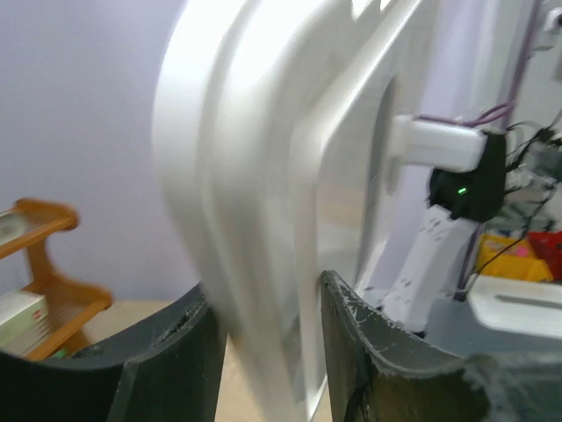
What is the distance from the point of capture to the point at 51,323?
564mm

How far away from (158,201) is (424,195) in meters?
0.582

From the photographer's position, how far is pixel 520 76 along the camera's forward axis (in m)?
0.721

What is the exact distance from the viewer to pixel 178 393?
3.04 inches

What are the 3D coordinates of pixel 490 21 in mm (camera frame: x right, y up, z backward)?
(463, 418, -816)

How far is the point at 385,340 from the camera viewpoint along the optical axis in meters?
0.078

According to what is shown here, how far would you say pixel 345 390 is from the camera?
81mm

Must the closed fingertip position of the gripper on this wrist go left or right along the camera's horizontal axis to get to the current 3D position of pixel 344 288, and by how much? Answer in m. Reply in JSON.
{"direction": "right", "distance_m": 0.022}

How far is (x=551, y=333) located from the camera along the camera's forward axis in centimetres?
77.1

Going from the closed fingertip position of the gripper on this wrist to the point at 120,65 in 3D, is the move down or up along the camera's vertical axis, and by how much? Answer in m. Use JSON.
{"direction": "up", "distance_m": 0.294}

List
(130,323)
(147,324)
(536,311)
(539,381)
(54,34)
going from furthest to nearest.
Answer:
(536,311) → (130,323) → (54,34) → (147,324) → (539,381)

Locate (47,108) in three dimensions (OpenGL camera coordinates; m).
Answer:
(-0.444, 0.195, -0.732)

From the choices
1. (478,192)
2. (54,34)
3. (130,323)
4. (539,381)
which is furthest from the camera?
(130,323)

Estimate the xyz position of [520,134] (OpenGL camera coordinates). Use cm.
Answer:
(50.0, 15.9, -76.8)

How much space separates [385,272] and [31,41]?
87.0 cm

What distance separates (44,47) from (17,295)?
44.4cm

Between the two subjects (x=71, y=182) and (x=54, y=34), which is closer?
(x=54, y=34)

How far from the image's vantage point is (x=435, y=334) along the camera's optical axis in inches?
30.49

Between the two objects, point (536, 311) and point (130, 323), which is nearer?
point (130, 323)

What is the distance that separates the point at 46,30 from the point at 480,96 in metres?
0.908

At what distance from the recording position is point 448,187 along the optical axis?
1.706 ft

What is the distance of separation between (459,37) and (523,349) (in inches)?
26.69

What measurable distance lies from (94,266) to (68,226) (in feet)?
1.124

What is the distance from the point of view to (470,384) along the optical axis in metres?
0.032

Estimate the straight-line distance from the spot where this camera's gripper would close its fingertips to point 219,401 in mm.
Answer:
564

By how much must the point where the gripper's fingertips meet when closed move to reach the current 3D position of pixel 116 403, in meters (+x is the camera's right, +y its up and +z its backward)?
(-0.020, 0.000, 0.097)

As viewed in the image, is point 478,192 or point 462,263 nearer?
point 478,192
